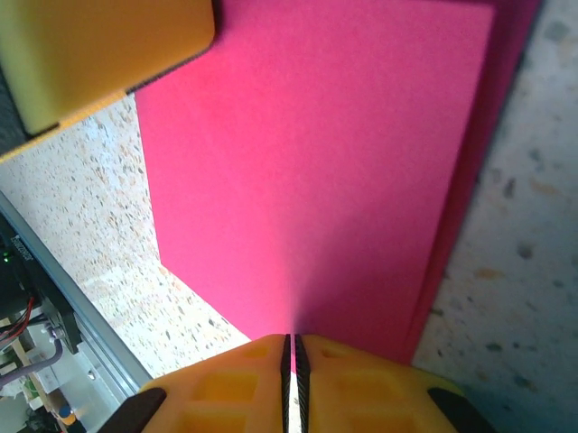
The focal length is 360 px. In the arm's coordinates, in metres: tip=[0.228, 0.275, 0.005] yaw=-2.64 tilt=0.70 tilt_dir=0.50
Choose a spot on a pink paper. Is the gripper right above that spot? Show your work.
Pink paper: pixel (302, 146)
Spot straight below the gripper: (299, 347)
Gap right in the image ≈ 0.003 m
Gap up in the image ≈ 0.055 m
Image right, in the arm's axes = (cos(yaw), sin(yaw)) = (cos(-2.64), sin(-2.64)) = (-0.877, -0.481)
Image up, in the arm's axes = (-sin(yaw), cos(yaw)) = (0.481, -0.877)
Move = gap right × image right + gap up × image up = 0.003 × (-0.877, -0.481) + 0.055 × (0.481, -0.877) = (0.024, -0.050) m
Goal = tip + move = (0.228, 0.275) + (0.024, -0.050) = (0.252, 0.225) m
Length of the move = √(0.024² + (-0.050)²) = 0.055 m
Lined up (within 0.02 m)? 0.055 ≥ 0.02, so no
